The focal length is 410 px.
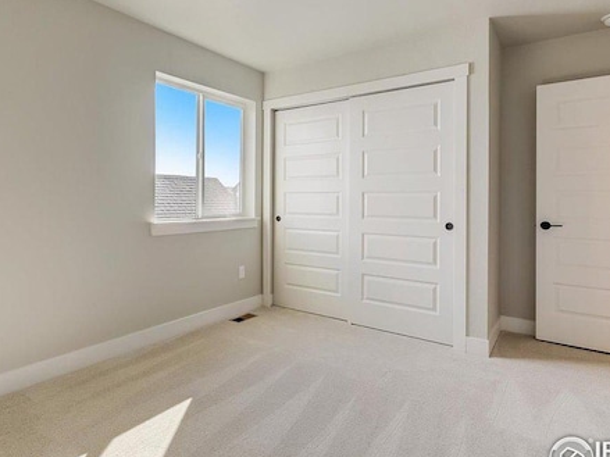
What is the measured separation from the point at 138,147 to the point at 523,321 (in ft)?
11.8

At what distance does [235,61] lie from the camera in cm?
394

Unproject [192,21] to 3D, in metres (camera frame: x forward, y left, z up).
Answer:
(3.01, 0.87, 1.59)

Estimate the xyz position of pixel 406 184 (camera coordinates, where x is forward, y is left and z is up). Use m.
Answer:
(3.55, -0.85, 0.39)

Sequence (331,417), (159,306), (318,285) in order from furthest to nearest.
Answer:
(318,285)
(159,306)
(331,417)

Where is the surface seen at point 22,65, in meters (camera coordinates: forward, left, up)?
(2.31, 1.71, 0.99)

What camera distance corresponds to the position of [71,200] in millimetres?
2611

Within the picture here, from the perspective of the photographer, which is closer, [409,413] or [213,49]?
[409,413]

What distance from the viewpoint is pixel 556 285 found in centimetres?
354

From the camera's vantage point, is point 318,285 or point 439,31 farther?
point 318,285

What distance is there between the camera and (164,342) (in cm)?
324

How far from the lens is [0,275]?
7.47 ft

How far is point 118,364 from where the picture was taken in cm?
278

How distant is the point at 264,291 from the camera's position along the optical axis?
174 inches

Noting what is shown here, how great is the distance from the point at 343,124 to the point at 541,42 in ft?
5.85

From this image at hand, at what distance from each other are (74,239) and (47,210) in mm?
261

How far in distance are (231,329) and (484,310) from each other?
2064 millimetres

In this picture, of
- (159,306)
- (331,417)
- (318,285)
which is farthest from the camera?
(318,285)

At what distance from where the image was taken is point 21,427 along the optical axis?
199 centimetres

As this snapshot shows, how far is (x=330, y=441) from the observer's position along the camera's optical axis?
199 centimetres

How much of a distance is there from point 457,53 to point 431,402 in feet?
8.30

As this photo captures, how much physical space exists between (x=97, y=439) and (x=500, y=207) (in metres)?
3.56

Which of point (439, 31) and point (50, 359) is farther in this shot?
point (439, 31)
